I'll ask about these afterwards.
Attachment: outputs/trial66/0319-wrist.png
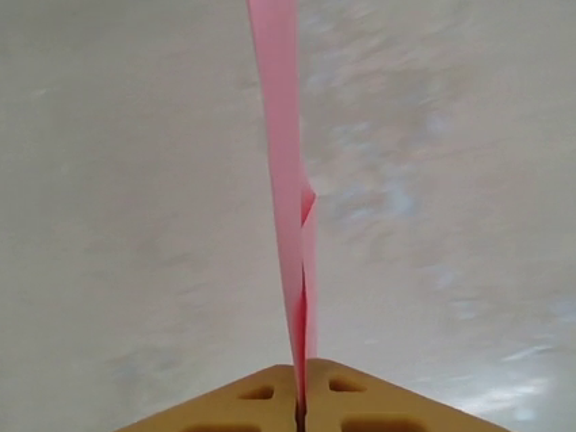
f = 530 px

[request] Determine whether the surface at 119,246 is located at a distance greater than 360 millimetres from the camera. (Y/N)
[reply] N
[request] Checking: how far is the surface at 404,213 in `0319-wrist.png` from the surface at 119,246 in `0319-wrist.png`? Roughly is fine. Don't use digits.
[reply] One hundred forty-two millimetres
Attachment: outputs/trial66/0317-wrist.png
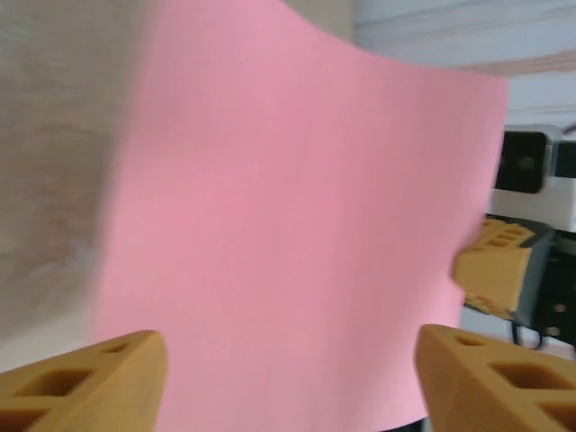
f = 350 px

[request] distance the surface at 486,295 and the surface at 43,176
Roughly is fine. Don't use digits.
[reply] Two hundred thirty-two millimetres
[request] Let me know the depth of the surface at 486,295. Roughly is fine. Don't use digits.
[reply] One hundred eighty-six millimetres
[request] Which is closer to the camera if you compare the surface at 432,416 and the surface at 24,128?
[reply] The surface at 432,416
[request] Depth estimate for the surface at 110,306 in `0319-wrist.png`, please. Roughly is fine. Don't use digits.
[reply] Two hundred sixty millimetres
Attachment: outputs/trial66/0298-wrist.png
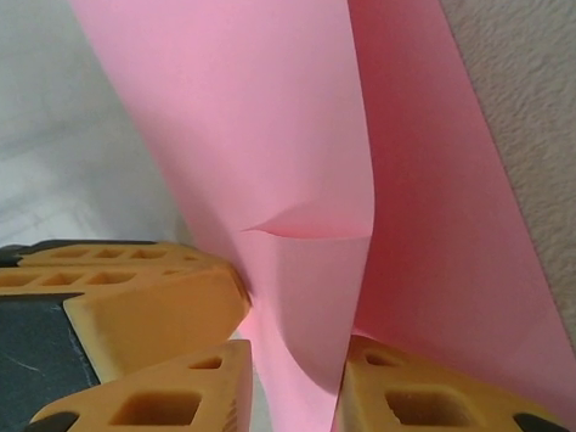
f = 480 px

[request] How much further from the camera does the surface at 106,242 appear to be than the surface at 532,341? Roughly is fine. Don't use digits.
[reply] Eighty-three millimetres
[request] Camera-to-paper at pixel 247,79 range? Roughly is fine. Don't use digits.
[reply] Ninety millimetres
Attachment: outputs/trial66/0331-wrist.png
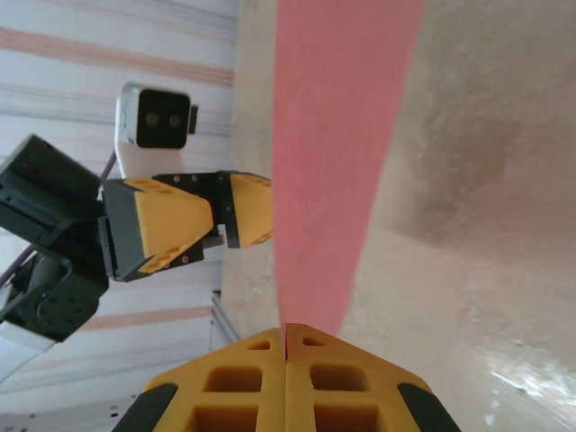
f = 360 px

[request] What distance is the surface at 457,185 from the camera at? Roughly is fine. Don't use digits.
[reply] Two hundred forty-eight millimetres
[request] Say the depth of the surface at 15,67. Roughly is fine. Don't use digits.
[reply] Five hundred seventy-three millimetres
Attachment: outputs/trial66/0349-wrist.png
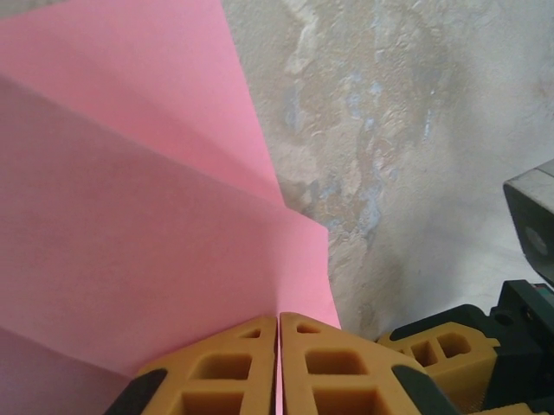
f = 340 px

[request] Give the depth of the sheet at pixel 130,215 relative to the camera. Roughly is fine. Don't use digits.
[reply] Sixty-three millimetres
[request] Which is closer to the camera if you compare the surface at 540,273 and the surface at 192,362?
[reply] The surface at 192,362
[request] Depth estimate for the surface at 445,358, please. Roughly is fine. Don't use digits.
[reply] One hundred twenty-eight millimetres
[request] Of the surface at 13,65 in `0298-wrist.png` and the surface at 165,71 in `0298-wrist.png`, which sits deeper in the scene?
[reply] The surface at 13,65 in `0298-wrist.png`
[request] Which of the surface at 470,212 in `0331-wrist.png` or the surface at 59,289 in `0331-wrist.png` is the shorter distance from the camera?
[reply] The surface at 470,212 in `0331-wrist.png`
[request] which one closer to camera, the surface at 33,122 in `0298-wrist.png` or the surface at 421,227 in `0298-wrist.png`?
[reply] The surface at 421,227 in `0298-wrist.png`
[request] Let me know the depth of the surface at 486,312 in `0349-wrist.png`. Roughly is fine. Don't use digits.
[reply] Two hundred sixty millimetres
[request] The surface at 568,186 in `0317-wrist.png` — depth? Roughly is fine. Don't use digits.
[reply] Two hundred twenty-one millimetres
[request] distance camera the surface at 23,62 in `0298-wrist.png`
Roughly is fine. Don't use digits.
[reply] One hundred ninety-one millimetres
